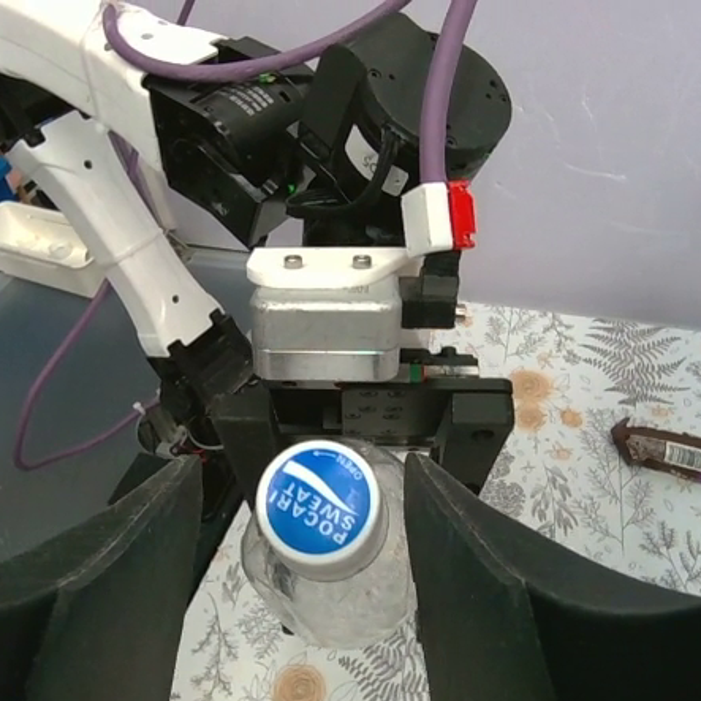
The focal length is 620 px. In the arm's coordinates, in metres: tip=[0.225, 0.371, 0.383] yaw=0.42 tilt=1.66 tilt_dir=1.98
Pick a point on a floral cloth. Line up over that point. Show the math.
Floral cloth: at (260, 695)
Where the gripper would land: (301, 466)
Offset right in the picture ~ -0.082 m
Offset up in the picture ~ 0.072 m (as if seen from straight overhead; perspective puts the point's pixel below the landing spot)
Picture right, in the arm's axes = (cos(yaw), sin(yaw)) = (cos(0.42), sin(0.42)) = (0.913, 0.408)
Picture up, in the arm's axes = (-sin(yaw), cos(yaw)) = (-0.408, 0.913)
Move = offset right * picture right + offset up * picture up = -0.082 * (0.913, 0.408) + 0.072 * (-0.408, 0.913) = (-0.104, 0.032) m
Goal = tip + move = (0.225, 0.371) + (-0.104, 0.032) = (0.121, 0.403) m
Length of the move = sqrt((-0.104)**2 + 0.032**2) = 0.109 m
Lined up already (within 0.02 m)? 0.109 >= 0.02, so no
